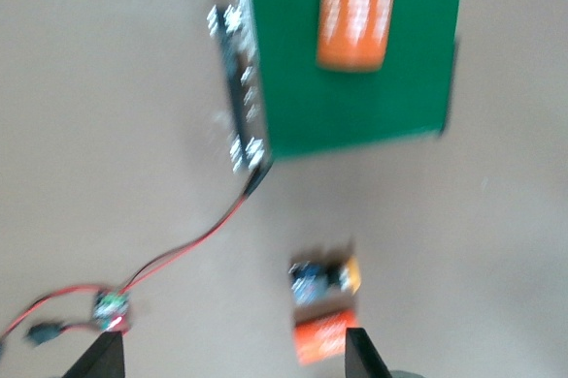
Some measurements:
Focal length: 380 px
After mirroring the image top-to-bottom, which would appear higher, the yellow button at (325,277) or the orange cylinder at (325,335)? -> the orange cylinder
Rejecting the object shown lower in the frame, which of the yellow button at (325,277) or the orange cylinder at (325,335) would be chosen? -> the yellow button
